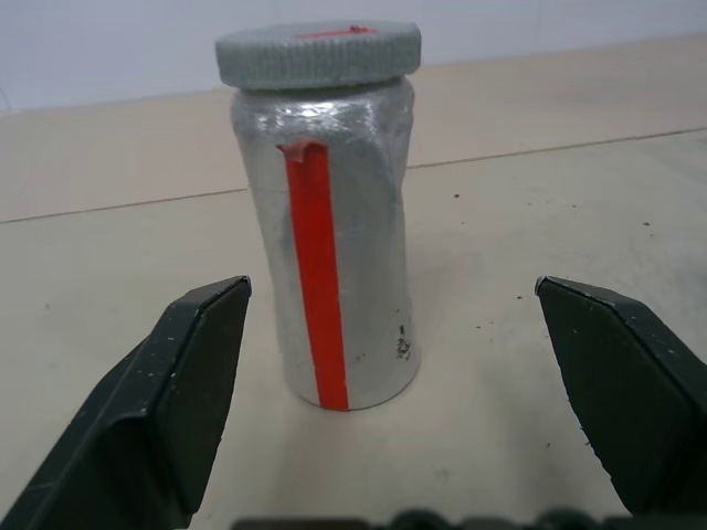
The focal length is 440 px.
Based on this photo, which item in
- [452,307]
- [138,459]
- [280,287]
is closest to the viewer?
[138,459]

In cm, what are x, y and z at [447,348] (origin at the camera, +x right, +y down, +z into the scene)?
(3.6, 3.1, 16.7)

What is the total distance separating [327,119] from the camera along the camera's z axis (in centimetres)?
9.7

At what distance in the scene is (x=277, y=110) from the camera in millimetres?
98

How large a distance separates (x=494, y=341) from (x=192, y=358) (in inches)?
5.05

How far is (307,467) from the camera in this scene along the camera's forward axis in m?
0.131

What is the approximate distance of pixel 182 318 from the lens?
0.239ft

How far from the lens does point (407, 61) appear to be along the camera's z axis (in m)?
0.100

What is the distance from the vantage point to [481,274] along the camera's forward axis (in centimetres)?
20.4

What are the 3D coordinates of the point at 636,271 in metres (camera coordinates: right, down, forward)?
(0.131, 0.002, 0.200)

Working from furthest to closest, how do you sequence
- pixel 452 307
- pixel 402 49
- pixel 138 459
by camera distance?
pixel 452 307, pixel 402 49, pixel 138 459

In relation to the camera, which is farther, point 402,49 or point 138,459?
point 402,49

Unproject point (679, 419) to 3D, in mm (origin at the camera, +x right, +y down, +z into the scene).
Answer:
(46, 21, 60)

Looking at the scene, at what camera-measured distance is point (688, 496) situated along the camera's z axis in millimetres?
62

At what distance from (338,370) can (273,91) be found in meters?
0.083

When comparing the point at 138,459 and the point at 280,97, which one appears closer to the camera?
the point at 138,459

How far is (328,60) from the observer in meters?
0.092

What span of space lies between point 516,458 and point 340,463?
5.2 centimetres

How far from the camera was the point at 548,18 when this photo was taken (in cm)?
64.7

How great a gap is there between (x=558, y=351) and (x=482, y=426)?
0.175ft

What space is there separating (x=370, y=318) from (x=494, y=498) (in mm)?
60
